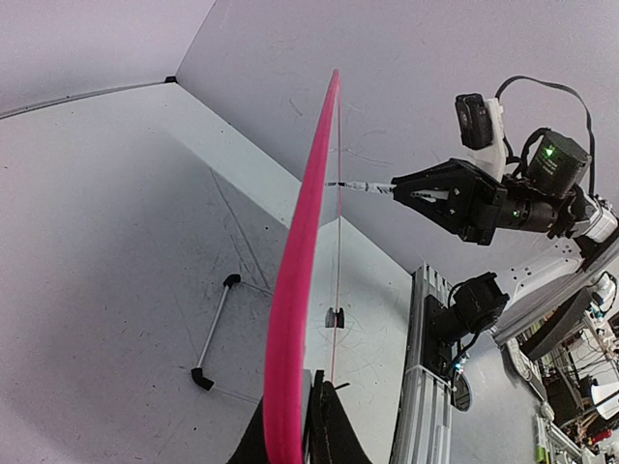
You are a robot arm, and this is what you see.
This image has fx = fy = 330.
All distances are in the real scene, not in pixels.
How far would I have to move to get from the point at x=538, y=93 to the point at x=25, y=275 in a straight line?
0.832 metres

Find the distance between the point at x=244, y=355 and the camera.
0.340 metres

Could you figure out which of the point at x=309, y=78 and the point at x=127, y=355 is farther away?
the point at x=309, y=78

